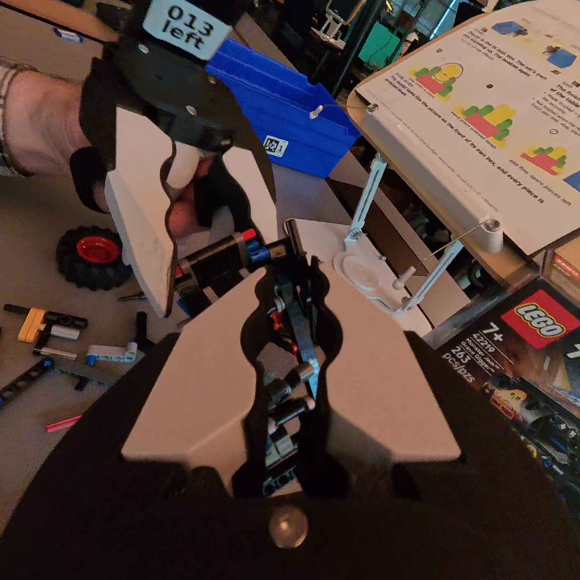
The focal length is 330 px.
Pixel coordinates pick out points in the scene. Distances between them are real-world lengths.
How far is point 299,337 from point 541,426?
193 mm

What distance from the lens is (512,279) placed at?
23.8 centimetres

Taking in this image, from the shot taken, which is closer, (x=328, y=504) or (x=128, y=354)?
(x=328, y=504)

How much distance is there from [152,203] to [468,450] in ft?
0.465

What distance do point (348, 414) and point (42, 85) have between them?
0.856ft

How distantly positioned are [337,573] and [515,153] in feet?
1.219

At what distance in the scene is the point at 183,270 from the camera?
0.143 m

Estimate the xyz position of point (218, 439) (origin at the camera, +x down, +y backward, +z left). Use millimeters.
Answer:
(30, -65, 14)

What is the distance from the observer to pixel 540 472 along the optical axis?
0.060 meters

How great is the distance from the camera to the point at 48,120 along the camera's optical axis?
0.665 feet

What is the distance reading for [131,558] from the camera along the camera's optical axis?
1.77 inches

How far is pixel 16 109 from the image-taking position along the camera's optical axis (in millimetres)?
204

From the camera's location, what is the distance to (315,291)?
13.0 centimetres

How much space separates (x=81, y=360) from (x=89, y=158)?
14.0 cm

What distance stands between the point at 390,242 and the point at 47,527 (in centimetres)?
59.4

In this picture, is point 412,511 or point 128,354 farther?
point 128,354

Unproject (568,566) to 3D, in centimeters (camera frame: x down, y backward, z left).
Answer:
(4.1, -4.8, -4.1)

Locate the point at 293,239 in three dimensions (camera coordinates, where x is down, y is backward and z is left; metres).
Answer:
(-0.022, -0.147, -0.002)

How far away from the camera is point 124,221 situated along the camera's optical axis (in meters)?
0.139

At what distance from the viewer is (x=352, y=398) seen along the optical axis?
0.074 m
